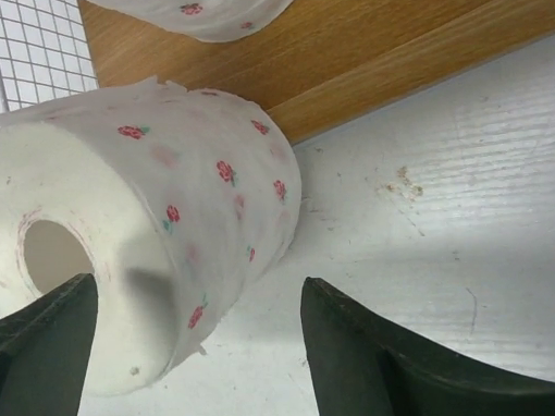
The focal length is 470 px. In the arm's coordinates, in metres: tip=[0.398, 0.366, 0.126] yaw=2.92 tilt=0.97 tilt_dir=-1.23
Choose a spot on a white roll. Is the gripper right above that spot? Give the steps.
White roll: at (184, 207)
Where the gripper would land: (338, 245)
Gap right in the image ≈ -0.011 m
Gap up in the image ≈ 0.023 m
Image right, in the arm's axes = (cos(yaw), sin(yaw)) = (cos(2.92), sin(2.92)) = (-0.976, 0.220)
Image up, in the arm's axes = (-sin(yaw), cos(yaw)) = (-0.220, -0.976)
Move = gap right × image right + gap up × image up = -0.011 × (-0.976, 0.220) + 0.023 × (-0.220, -0.976) = (0.006, -0.025) m
New position = tip + move = (0.398, 0.366) + (0.006, -0.025) = (0.404, 0.341) m
Length of the move = √(0.006² + (-0.025)²) = 0.026 m
Lined up (within 0.02 m)? 0.026 ≥ 0.02, so no
